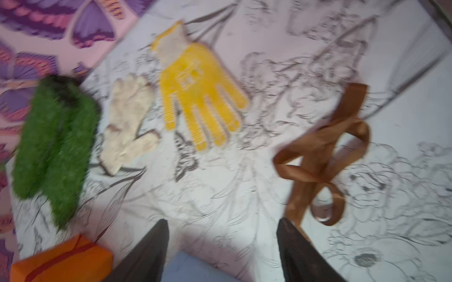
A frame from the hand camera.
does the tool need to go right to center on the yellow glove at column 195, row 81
no

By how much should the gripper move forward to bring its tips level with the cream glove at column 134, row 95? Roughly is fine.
approximately 27 cm

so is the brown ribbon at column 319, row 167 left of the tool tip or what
no

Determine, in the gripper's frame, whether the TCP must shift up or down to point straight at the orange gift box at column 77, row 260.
down

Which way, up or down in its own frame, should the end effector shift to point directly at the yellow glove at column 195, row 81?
up

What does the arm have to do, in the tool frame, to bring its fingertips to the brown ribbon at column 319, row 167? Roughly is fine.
13 cm right, 4 cm down, 11 cm forward

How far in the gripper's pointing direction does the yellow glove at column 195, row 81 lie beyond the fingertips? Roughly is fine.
approximately 23 cm

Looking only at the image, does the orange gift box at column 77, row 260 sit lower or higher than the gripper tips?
lower

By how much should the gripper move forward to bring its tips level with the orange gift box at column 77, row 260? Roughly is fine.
approximately 12 cm

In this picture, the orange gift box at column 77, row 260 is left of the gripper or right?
left

